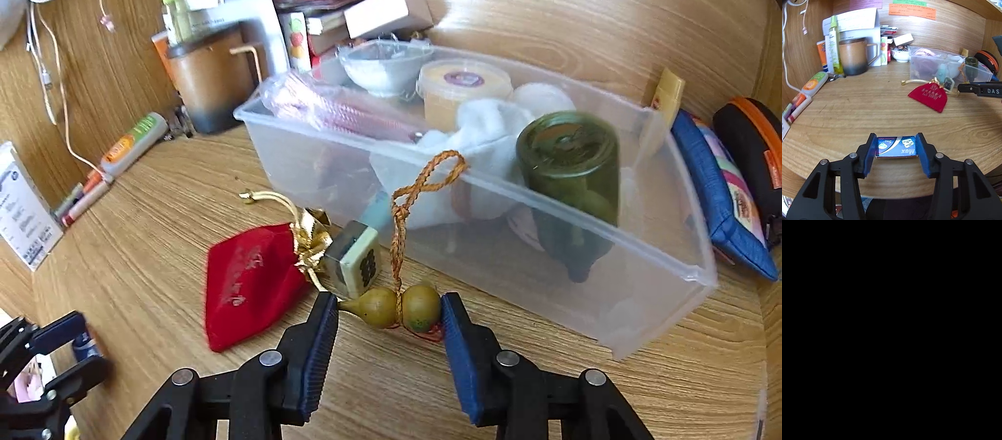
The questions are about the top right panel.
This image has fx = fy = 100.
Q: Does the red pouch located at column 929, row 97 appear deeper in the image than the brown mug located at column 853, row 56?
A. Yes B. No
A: B.
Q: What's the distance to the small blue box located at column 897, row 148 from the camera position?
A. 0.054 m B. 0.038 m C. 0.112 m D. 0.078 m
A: C.
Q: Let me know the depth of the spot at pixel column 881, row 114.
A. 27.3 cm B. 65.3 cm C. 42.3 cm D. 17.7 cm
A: D.
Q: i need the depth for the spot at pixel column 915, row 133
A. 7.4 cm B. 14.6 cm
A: B.
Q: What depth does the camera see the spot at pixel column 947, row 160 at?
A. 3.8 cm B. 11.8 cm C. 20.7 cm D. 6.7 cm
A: D.
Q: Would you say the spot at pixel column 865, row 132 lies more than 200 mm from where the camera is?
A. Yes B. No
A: B.
